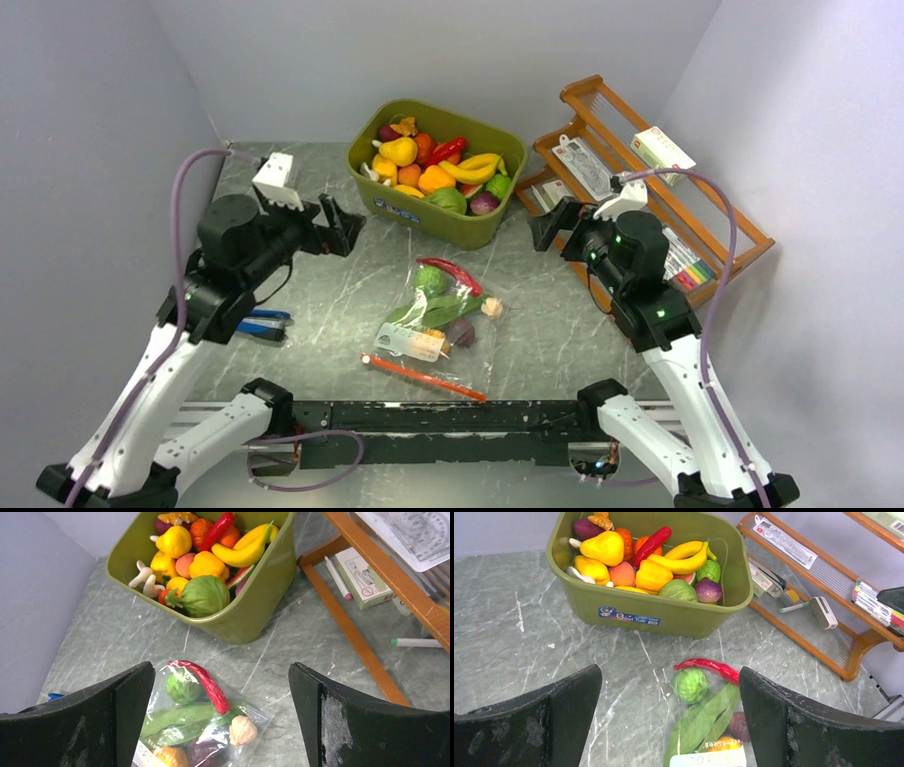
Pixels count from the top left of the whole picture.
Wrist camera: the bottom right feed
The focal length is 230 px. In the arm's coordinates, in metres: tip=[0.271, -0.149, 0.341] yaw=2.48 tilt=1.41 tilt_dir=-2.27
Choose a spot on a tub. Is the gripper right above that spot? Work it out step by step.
Tub: pixel (655, 613)
Where the gripper would land: (629, 735)
Gap right in the image ≈ 0.017 m
Gap up in the image ≈ 0.202 m
Image right, in the arm's axes = (cos(yaw), sin(yaw)) = (cos(2.48), sin(2.48)) = (-0.789, 0.614)
Image up, in the arm's axes = (-sin(yaw), cos(yaw)) = (-0.614, -0.789)
Move = gap right × image right + gap up × image up = 0.017 × (-0.789, 0.614) + 0.202 × (-0.614, -0.789) = (-0.137, -0.149) m
Goal = tip + move = (0.271, -0.149) + (-0.137, -0.149) = (0.134, -0.298) m
Length of the move = √((-0.137)² + (-0.149)²) = 0.202 m
Lined up (within 0.02 m)? 0.202 ≥ 0.02, so no
